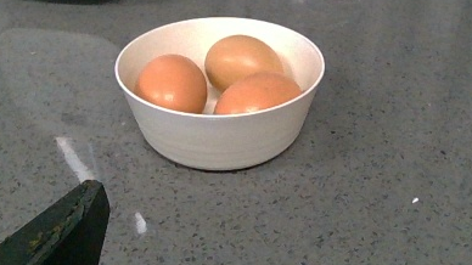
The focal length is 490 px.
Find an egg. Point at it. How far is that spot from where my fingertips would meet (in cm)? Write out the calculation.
Where the fingertips would meet: at (294, 196), depth ≈ 10.0 cm
Egg: at (172, 83), depth ≈ 27.5 cm
Ahead = object depth - fingertip depth = 27.5 - 10.0 = 17.5 cm
Right of the fingertips ≈ -5.6 cm
Down from the fingertips ≈ -2.5 cm
Total distance = √(ahead² + right² + down²) = √(17.5² + (-5.6)² + (-2.5)²) = 18.5 cm
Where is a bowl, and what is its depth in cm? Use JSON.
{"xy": [218, 119], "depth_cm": 23.3}
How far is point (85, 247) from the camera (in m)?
0.089
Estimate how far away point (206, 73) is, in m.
0.319
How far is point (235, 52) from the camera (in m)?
0.302
